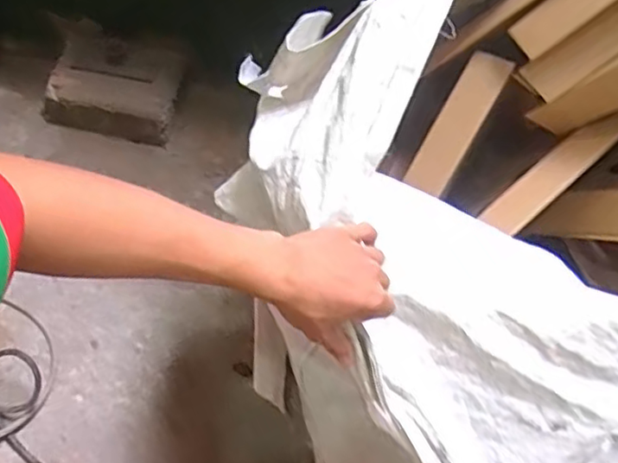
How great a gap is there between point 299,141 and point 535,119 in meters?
0.357

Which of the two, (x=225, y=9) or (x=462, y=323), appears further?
(x=225, y=9)

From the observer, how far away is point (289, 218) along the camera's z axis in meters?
0.565

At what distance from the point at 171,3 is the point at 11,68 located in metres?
0.441

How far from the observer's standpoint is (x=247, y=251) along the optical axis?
1.421 feet

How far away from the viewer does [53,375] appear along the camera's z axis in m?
1.015

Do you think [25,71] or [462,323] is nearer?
[462,323]

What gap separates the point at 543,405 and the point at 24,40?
1.302 m

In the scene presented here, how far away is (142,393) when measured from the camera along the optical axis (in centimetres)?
103.5

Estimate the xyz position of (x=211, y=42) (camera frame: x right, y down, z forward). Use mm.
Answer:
(-281, -535, 1619)

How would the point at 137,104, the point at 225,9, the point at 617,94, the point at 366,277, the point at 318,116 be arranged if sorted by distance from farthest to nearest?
the point at 225,9 → the point at 137,104 → the point at 617,94 → the point at 318,116 → the point at 366,277

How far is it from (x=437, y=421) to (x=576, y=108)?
0.384 m

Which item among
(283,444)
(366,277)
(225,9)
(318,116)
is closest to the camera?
(366,277)

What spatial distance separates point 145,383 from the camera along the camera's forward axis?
1043 millimetres

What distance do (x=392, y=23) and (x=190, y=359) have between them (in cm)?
73.4

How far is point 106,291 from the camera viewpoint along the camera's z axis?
1102 mm

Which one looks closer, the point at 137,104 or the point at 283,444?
the point at 283,444

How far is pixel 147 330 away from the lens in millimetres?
1087

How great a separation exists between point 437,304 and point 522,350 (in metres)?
0.084

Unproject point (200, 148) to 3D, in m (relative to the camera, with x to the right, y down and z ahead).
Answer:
(-0.274, -0.206, 1.425)

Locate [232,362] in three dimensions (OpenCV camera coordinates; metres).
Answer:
(-0.146, 0.226, 1.080)

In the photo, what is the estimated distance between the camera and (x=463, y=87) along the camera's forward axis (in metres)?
0.769

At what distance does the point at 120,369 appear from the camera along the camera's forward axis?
3.436 ft
